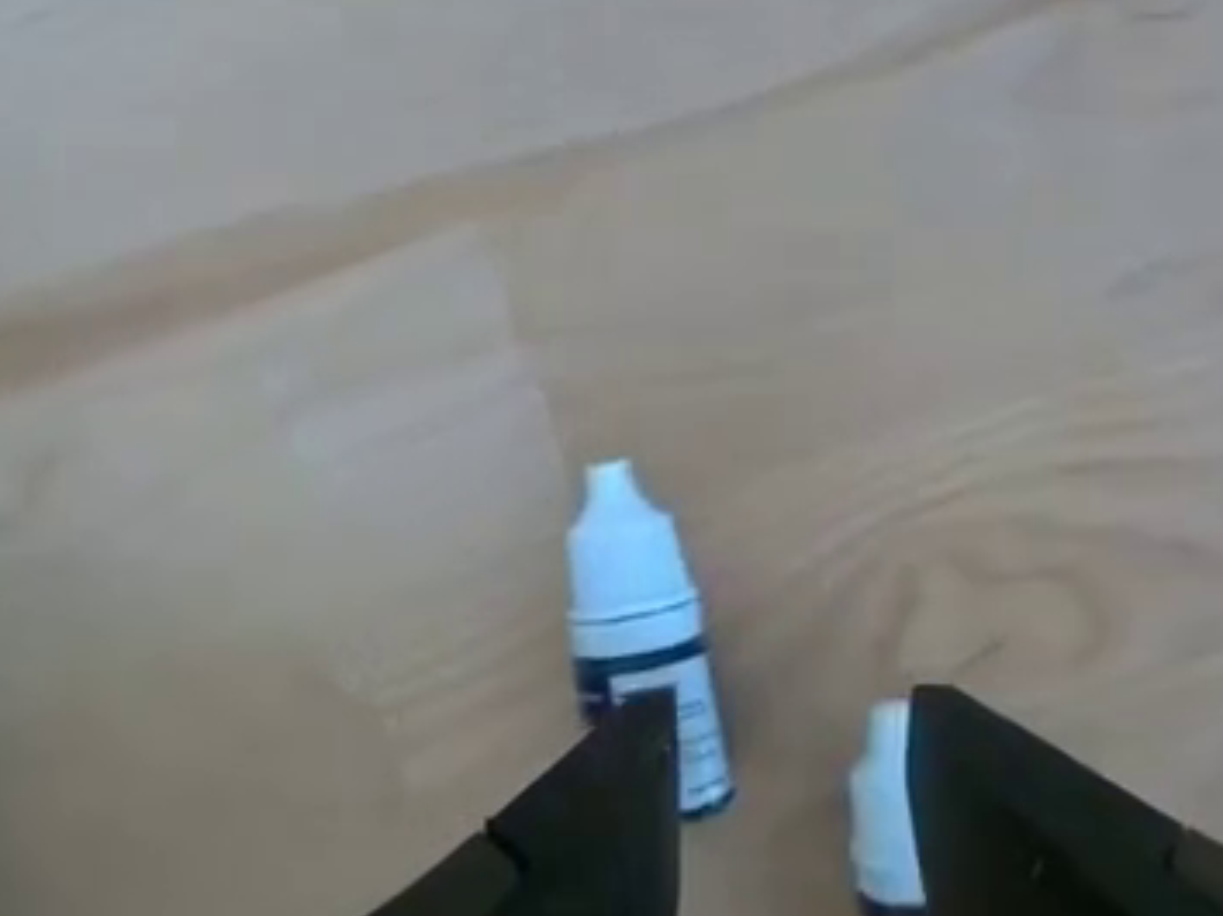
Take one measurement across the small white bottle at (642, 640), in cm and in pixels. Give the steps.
Actual size ≈ 1.8 cm
Opposite edges: (574, 653), (703, 630)
Size in the image = sqrt((703 - 574)^2 + (653 - 630)^2) = 131 px
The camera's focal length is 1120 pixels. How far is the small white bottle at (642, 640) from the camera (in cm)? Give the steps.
Depth = focal length * actual size / size in the image = 1120 * 1.8 / 131 = 15.4 cm
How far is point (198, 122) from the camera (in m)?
0.16
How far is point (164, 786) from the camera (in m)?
0.17
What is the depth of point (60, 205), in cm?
16.3
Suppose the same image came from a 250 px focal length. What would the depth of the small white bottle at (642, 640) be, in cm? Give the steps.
Depth = focal length * actual size / size in the image = 250 * 1.8 / 131 = 3.4 cm
